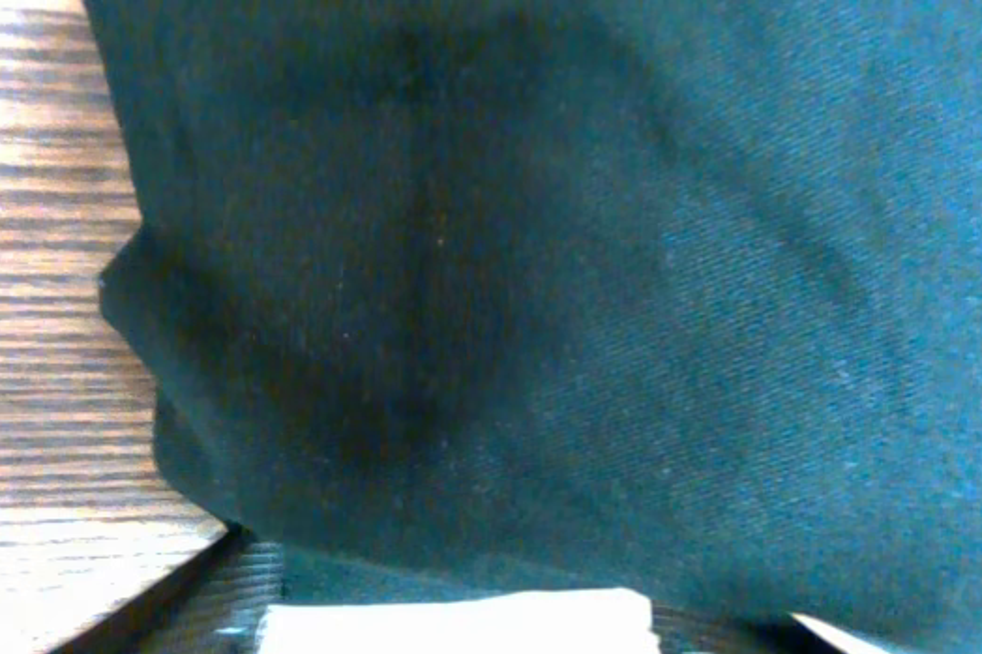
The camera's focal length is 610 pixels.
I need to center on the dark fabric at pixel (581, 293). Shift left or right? Right
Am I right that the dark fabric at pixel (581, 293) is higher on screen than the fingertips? Yes
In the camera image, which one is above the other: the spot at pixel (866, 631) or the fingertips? The fingertips
